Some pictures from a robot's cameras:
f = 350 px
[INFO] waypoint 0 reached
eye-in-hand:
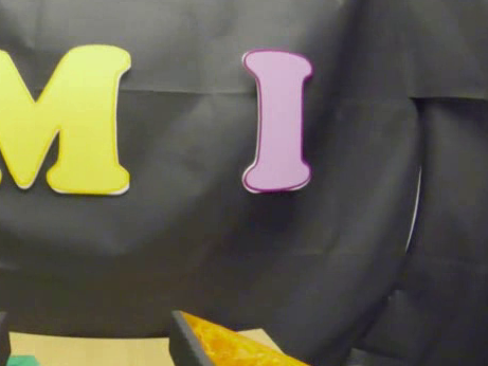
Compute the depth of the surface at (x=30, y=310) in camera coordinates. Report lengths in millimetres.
525
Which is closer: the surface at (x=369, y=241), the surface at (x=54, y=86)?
surface at (x=54, y=86)
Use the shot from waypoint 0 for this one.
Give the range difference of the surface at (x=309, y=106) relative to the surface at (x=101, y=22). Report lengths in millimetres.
146
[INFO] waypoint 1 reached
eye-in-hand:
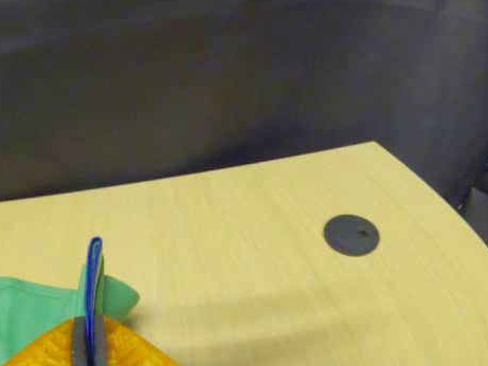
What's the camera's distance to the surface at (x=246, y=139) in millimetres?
371
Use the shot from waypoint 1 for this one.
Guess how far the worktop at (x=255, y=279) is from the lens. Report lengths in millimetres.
243
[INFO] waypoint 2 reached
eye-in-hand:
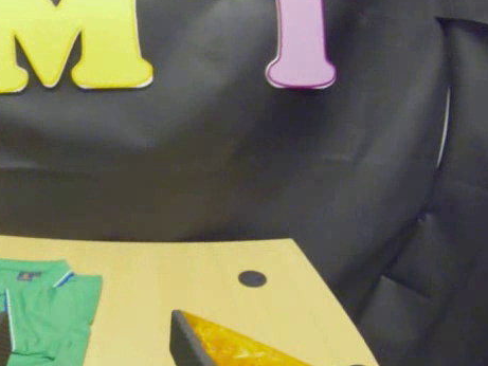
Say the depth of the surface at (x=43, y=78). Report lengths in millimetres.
512
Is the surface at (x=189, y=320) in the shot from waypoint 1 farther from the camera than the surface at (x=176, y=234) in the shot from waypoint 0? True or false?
false
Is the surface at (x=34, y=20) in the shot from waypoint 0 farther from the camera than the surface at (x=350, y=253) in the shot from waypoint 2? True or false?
false
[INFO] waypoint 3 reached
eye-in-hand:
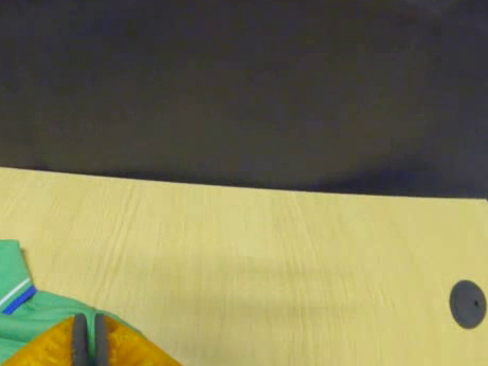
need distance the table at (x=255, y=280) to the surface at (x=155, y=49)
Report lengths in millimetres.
173
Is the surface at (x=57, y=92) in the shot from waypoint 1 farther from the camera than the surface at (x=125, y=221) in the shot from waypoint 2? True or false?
false
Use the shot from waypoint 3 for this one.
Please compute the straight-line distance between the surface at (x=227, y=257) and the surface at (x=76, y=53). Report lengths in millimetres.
180
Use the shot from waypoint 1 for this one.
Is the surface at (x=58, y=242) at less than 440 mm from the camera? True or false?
true
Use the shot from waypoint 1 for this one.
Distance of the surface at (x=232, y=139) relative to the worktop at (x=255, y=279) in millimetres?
181
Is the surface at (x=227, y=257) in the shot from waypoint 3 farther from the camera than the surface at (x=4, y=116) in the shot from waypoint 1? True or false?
false
